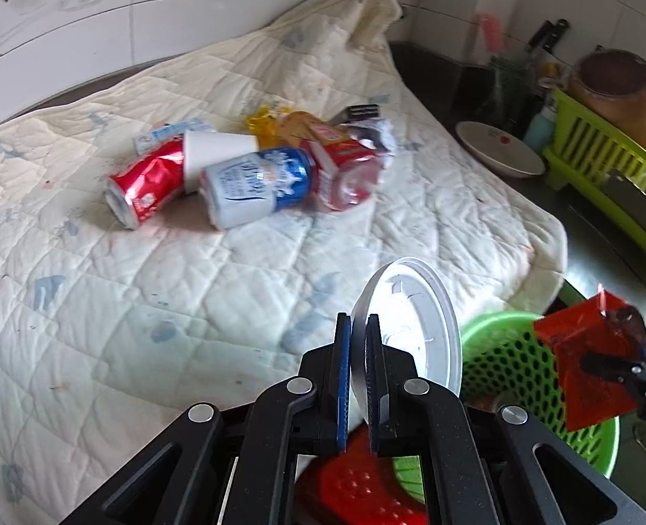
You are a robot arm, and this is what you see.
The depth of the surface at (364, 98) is 50.5 cm.
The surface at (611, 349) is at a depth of 14.9 cm.
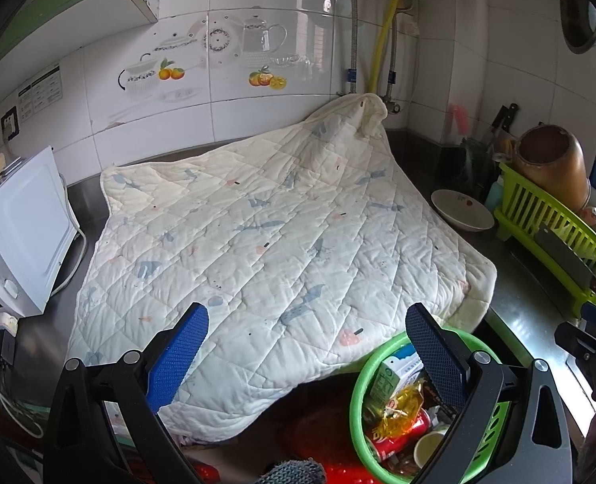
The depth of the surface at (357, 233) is 46.4 cm.
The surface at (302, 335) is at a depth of 30.0 cm.
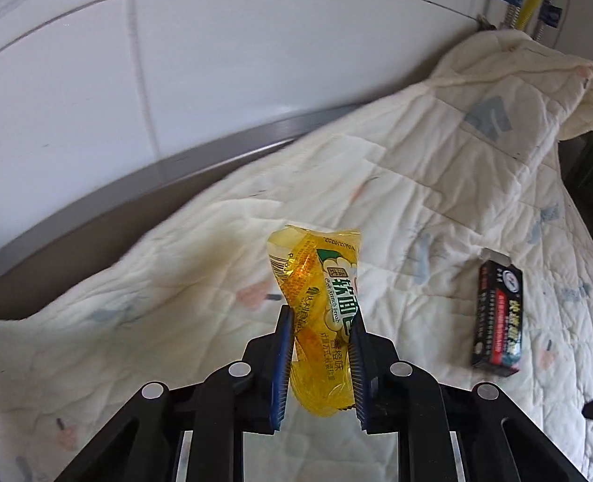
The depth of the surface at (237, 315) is 21.1 cm.
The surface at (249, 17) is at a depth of 12.8 cm.
